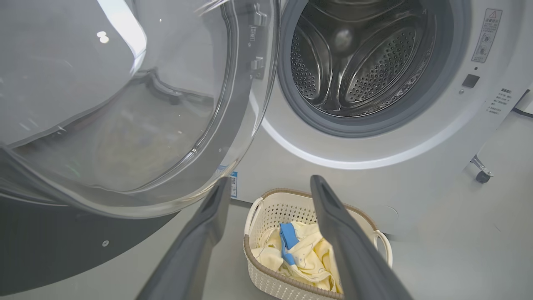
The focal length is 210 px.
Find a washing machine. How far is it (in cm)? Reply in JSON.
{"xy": [404, 78], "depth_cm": 38.6}
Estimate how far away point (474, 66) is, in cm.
32.7
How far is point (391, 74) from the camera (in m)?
0.397
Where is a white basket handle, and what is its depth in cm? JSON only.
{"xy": [256, 207], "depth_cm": 43.3}
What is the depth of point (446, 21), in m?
0.304
